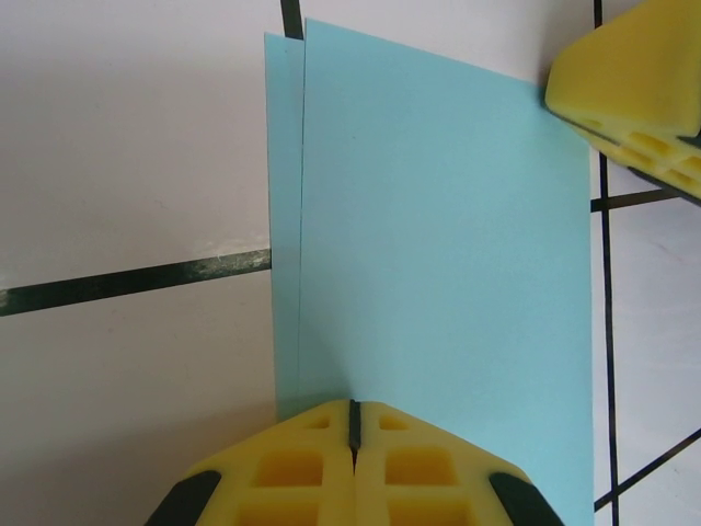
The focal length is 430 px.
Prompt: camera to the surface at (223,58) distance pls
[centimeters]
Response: 7.9

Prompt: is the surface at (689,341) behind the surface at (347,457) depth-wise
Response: Yep.

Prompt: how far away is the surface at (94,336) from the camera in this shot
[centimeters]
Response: 7.2

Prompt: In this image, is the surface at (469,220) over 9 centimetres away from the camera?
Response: Yep.

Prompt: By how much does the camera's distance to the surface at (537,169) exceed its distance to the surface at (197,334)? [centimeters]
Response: 4.1

